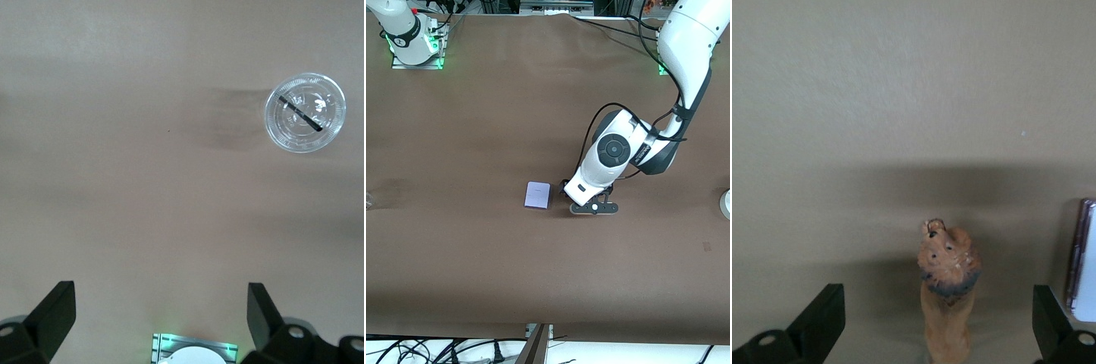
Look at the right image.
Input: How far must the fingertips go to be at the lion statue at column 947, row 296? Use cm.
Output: 0.5cm
